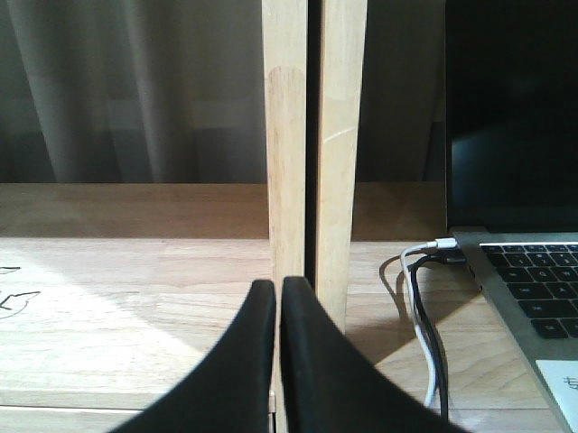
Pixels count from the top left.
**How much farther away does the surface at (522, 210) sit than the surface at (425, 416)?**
357 mm.

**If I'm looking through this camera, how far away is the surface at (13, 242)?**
437 mm.

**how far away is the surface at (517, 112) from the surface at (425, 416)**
415 mm.

